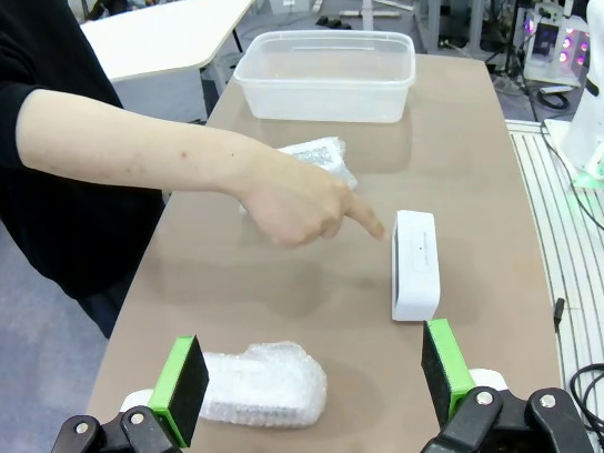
Input: depth of point (122,326)
In cm, please. Use a full sentence.
Output: The distance between the camera and point (122,326) comes out to 51.5 cm.
Input: what is distance of point (479,329) to the camera
In cm, please. Use a full sentence.
Output: By my estimate, point (479,329) is 46.6 cm from the camera.
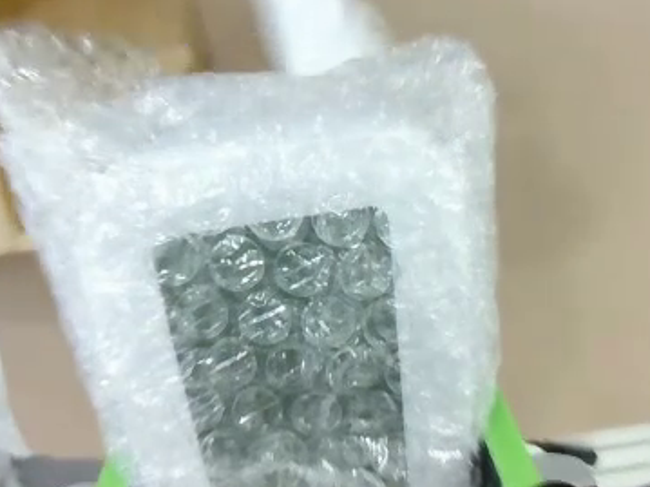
Input: depth of point (276,471)
In cm, please. Use a full sentence.
Output: The distance between the camera and point (276,471) comes out to 11.4 cm.
Input: what is distance of point (458,87) to the camera
In cm, please. Use a full sentence.
Output: By my estimate, point (458,87) is 11.4 cm from the camera.
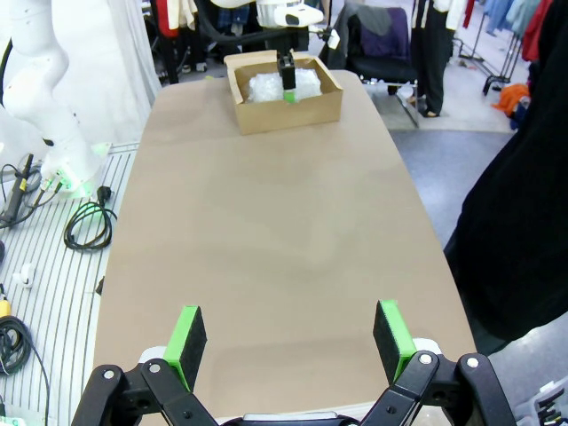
Input: depth of point (187,230)
In cm, please. Use a full sentence.
Output: The distance between the camera and point (187,230) comes out to 56.3 cm.
Input: what is distance of point (393,18) to the camera
In cm, please. Use a full sentence.
Output: By my estimate, point (393,18) is 191.0 cm from the camera.
